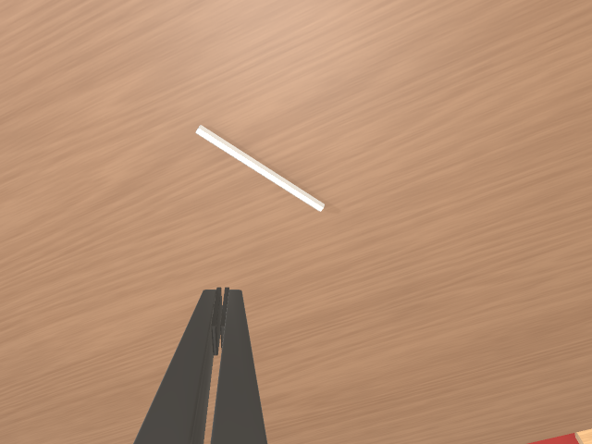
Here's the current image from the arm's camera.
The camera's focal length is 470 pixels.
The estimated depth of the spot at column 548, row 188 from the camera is 22 centimeters.
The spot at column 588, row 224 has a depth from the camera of 23 centimeters.
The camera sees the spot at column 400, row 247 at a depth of 23 centimeters.
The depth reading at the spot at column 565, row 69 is 19 centimeters.
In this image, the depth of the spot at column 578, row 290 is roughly 25 centimeters.
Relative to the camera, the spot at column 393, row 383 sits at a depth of 28 centimeters.
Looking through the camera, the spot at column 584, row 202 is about 22 centimeters away.
